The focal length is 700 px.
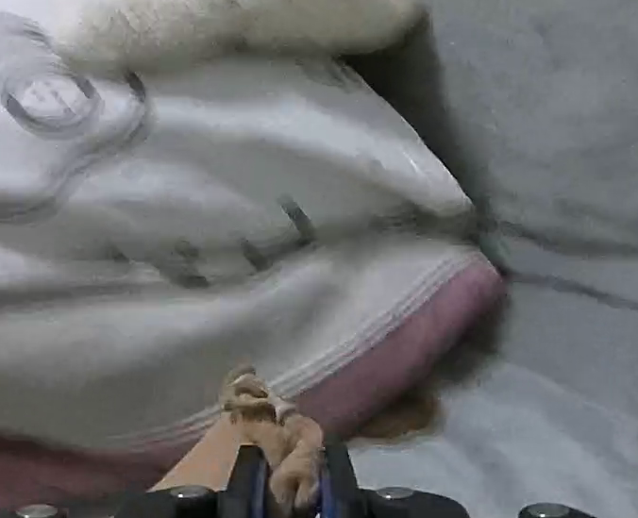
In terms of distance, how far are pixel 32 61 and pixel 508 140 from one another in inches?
12.08

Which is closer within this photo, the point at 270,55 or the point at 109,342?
the point at 109,342

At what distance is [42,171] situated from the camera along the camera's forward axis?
330mm

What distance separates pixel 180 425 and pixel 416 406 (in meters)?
0.135

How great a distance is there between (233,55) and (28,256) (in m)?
0.171

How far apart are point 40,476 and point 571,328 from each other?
12.58 inches

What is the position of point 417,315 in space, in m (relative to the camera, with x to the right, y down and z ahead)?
(0.056, 0.032, 0.394)

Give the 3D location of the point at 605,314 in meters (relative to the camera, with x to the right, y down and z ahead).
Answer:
(0.177, 0.033, 0.411)

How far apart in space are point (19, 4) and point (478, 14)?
0.312 m

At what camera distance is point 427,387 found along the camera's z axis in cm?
40.6

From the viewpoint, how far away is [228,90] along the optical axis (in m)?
0.384

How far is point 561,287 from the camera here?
44.0cm

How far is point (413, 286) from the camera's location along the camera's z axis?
0.402m

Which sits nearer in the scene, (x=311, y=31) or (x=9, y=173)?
(x=9, y=173)

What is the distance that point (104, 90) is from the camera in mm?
358

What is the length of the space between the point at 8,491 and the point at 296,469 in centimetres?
24.0

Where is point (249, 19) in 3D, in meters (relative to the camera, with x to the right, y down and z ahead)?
(-0.040, -0.142, 0.400)

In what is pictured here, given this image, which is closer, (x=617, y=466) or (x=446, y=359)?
(x=617, y=466)

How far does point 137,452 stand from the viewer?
344 mm

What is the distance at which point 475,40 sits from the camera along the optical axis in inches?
18.88

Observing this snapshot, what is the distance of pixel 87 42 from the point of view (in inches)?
14.76
